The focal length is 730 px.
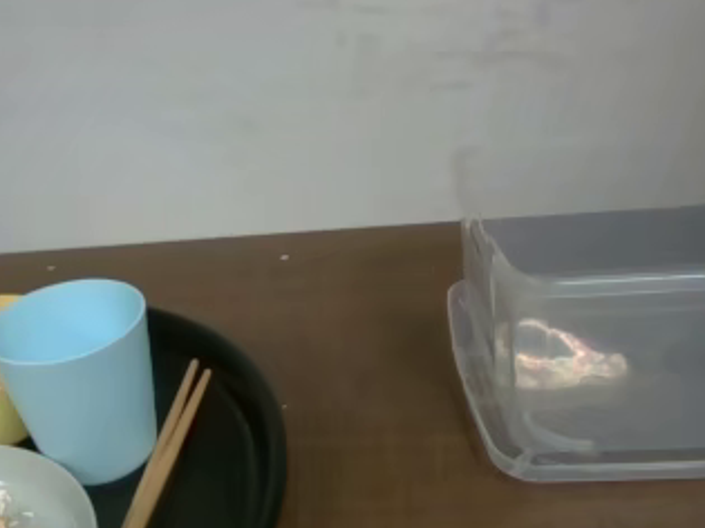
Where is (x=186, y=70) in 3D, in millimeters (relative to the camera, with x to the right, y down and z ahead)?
(-131, -151, 568)

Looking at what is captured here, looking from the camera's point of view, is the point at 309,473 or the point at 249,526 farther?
the point at 309,473

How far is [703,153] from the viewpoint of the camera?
1.974 ft

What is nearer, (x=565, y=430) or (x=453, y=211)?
(x=565, y=430)

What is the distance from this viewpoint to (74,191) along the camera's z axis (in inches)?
23.99

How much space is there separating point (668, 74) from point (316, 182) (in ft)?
0.909

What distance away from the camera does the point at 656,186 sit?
2.016 feet

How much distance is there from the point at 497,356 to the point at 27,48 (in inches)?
17.49

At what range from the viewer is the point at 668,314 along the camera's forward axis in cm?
30.8

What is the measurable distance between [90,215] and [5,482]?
1.076 ft

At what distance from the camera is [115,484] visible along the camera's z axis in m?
0.348

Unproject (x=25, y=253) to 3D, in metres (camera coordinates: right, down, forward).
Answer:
(-0.293, -0.009, 0.627)

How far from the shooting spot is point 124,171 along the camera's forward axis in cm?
60.3

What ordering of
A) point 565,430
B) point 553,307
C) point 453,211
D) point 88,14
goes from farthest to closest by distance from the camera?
1. point 453,211
2. point 88,14
3. point 565,430
4. point 553,307

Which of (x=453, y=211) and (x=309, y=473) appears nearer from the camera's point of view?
(x=309, y=473)

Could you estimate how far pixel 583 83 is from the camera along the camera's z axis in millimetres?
579

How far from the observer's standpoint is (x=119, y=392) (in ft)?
1.067

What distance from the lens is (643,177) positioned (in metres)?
0.610

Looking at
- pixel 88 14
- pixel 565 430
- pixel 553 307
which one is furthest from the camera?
pixel 88 14

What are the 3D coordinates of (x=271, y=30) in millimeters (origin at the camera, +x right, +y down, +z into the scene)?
(-62, -176, 557)

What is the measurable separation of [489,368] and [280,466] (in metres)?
0.114

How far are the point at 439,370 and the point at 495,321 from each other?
0.385 ft

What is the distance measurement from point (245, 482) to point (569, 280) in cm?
17.7
